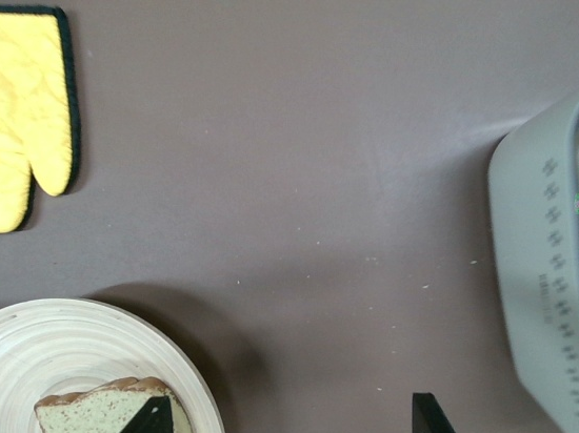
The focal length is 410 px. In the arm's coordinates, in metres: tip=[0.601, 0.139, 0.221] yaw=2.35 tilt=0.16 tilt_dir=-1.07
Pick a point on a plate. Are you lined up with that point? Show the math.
Plate: at (44, 347)
Where the gripper would land: (343, 298)
Offset right in the picture: about -0.307 m
Offset up in the picture: about -0.049 m
Picture right, in the arm's axes = (cos(yaw), sin(yaw)) = (cos(2.35), sin(2.35)) = (-0.703, 0.711)
Picture up, in the arm's axes = (-sin(yaw), cos(yaw)) = (-0.711, -0.703)
Move = offset right * picture right + offset up * picture up = -0.307 * (-0.703, 0.711) + (-0.049) * (-0.711, -0.703) = (0.251, -0.184) m
New position = tip + move = (0.601, 0.139) + (0.251, -0.184) = (0.852, -0.045) m
Length of the move = sqrt(0.251^2 + (-0.184)^2) = 0.311 m
Lined up (within 0.02 m)? 0.311 >= 0.02, so no
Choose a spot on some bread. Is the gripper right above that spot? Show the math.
Bread: at (79, 420)
Where the gripper would land: (343, 298)
Offset right in the picture: about -0.265 m
Offset up in the picture: about -0.122 m
Picture right, in the arm's axes = (cos(yaw), sin(yaw)) = (cos(2.35), sin(2.35)) = (-0.703, 0.711)
Picture up, in the arm's axes = (-sin(yaw), cos(yaw)) = (-0.711, -0.703)
Move = offset right * picture right + offset up * picture up = -0.265 * (-0.703, 0.711) + (-0.122) * (-0.711, -0.703) = (0.273, -0.103) m
New position = tip + move = (0.601, 0.139) + (0.273, -0.103) = (0.874, 0.036) m
Length of the move = sqrt(0.273^2 + (-0.103)^2) = 0.292 m
Lined up (within 0.02 m)? 0.292 >= 0.02, so no
